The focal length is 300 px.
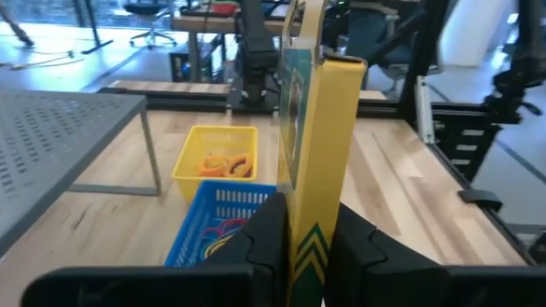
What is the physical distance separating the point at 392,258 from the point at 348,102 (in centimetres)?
3.3

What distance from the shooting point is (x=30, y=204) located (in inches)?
8.12

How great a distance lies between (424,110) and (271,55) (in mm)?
351

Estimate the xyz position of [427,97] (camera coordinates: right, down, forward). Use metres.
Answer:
(0.337, -0.123, 0.658)

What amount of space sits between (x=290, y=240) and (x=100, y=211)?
1.397 feet

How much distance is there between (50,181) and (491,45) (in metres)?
4.97

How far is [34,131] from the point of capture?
0.29 meters

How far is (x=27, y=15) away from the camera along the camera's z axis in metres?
4.36

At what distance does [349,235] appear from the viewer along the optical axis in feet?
0.23

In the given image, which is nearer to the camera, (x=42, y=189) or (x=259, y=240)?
(x=259, y=240)

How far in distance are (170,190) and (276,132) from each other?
0.26 metres

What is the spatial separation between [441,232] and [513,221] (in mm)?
1707

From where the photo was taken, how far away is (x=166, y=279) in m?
0.03

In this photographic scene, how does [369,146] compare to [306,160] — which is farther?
[369,146]

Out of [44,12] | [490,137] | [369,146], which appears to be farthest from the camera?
[44,12]

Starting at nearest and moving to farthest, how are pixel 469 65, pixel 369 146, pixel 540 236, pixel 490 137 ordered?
pixel 540 236 → pixel 369 146 → pixel 490 137 → pixel 469 65

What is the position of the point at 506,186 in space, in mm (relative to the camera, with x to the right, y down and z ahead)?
(1525, 214, 1956)

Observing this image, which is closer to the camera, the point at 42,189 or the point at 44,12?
the point at 42,189

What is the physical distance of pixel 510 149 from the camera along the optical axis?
7.779ft

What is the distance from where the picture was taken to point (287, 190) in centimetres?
9.5

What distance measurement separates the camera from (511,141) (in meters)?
2.49

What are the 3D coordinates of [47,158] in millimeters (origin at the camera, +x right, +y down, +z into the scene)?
(-193, 4, 255)

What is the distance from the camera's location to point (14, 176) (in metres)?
0.23
